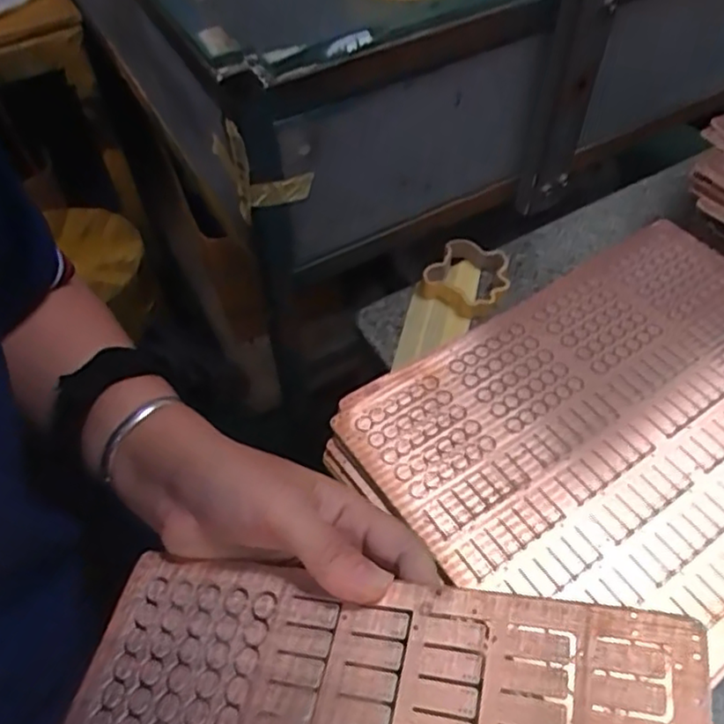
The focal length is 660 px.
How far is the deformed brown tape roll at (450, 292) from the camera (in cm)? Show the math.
Endpoints: (424, 269), (496, 305)
Physical size ≈ 7.4 cm
Apparent size = √((496 - 424)² + (305 - 269)²) = 80 px
Distance = focal length · physical size / apparent size = 660 · 7.4 / 80 = 61.0 cm
